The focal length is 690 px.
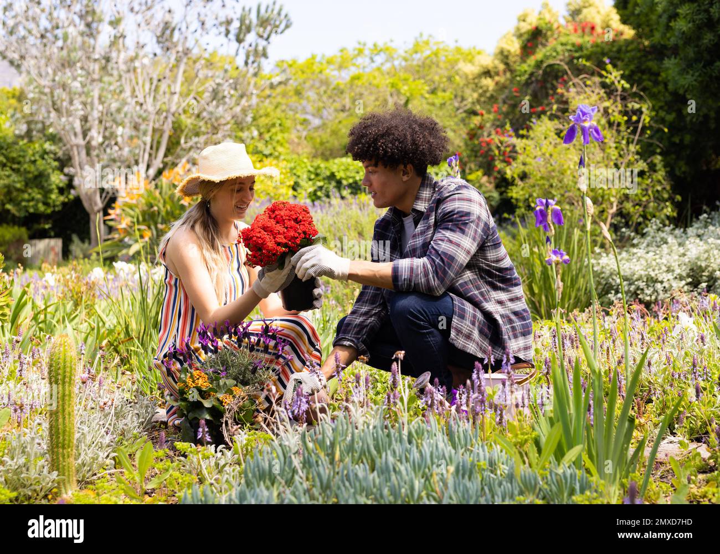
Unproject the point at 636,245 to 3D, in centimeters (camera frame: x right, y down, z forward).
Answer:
(322, -37, 805)

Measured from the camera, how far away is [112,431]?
118 inches

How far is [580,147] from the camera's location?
333 inches

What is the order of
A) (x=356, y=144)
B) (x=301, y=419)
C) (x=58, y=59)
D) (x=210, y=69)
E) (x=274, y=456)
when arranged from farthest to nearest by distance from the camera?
(x=210, y=69) > (x=58, y=59) > (x=356, y=144) > (x=301, y=419) > (x=274, y=456)

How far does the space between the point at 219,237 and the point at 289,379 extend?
0.77 meters

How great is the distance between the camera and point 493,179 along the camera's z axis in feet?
39.8

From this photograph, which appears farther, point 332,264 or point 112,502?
point 332,264

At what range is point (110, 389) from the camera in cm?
356

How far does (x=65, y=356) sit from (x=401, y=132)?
1.64 metres

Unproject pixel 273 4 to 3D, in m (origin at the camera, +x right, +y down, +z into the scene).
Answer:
(-1.55, -4.88, 12.36)

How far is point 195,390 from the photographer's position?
109 inches

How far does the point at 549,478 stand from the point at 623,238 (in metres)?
7.39

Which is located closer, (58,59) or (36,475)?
(36,475)

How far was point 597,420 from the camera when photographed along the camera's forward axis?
2.17 metres

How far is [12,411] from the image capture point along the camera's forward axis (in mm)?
2939

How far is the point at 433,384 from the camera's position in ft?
9.39

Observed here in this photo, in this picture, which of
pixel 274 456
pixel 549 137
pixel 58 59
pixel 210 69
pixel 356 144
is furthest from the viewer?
pixel 210 69

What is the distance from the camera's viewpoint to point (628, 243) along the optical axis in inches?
330

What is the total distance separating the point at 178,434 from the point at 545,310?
128 inches

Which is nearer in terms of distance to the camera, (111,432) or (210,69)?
(111,432)

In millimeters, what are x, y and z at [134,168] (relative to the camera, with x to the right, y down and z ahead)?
(-3782, -1828, 11609)

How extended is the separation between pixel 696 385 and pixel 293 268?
178 centimetres

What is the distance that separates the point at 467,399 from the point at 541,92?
981cm
